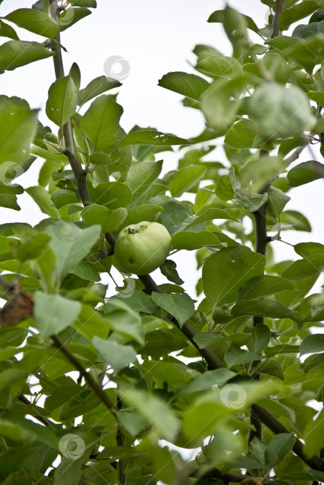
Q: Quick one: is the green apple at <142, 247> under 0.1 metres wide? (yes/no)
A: yes
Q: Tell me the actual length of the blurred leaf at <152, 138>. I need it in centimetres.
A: close to 8.2 centimetres
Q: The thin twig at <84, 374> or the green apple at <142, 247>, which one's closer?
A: The thin twig.
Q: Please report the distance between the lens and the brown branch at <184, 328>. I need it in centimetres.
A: 82.4 centimetres or so.
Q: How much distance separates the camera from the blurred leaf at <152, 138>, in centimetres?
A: The blurred leaf at <152, 138> sits about 90.3 centimetres away.
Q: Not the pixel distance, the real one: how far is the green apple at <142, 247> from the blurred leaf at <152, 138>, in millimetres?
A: About 160 millimetres, straight-line.
